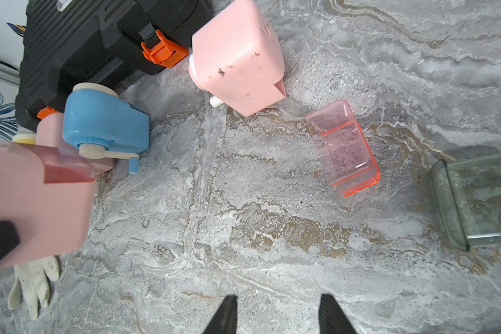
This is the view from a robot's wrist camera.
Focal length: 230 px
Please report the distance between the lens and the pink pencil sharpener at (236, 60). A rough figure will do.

0.18 m

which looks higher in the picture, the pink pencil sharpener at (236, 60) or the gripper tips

The pink pencil sharpener at (236, 60)

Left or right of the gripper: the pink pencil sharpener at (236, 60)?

Left

